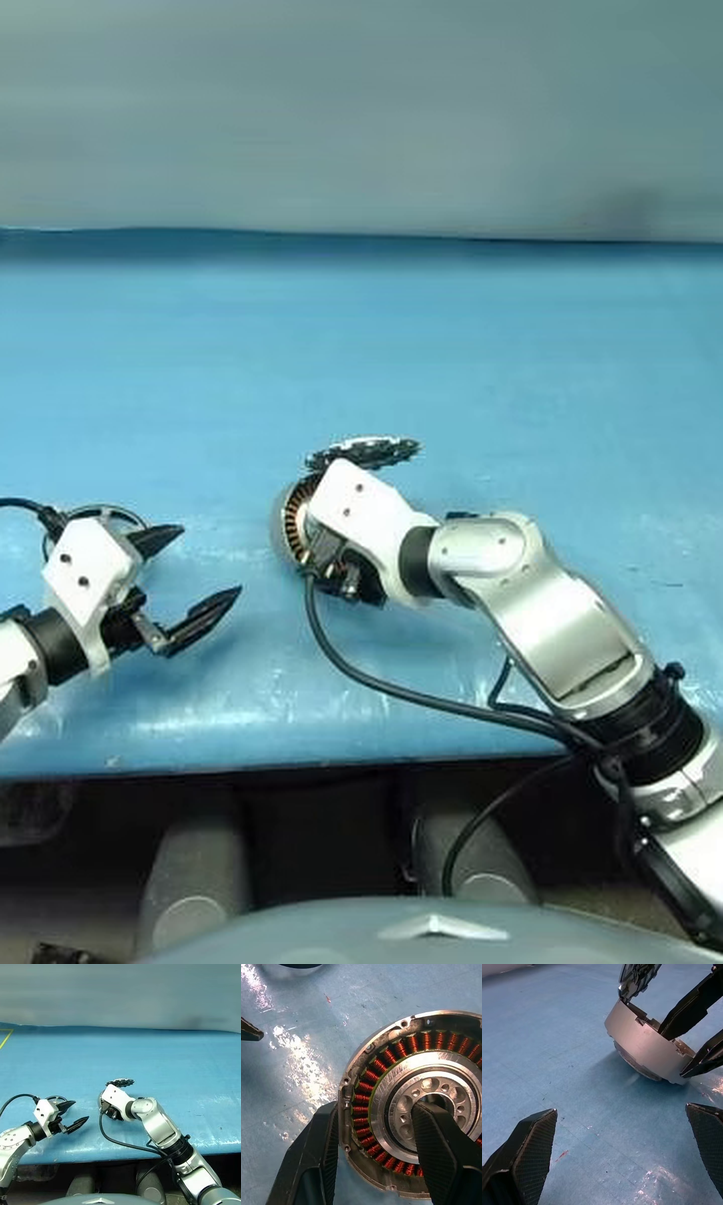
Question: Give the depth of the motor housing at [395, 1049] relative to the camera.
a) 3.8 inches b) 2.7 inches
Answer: a)

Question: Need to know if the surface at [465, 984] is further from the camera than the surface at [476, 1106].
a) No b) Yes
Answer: b)

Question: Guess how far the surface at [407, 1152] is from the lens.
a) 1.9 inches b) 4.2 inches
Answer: b)

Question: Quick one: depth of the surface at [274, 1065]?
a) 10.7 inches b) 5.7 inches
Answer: b)

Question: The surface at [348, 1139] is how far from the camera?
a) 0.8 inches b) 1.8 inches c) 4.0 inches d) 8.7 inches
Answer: c)

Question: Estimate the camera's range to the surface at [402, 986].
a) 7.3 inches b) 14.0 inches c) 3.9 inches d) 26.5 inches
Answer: a)

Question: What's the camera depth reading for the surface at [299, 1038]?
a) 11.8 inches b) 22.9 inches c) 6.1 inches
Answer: c)

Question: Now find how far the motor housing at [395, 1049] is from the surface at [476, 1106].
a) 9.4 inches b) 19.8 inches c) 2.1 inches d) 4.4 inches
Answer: c)

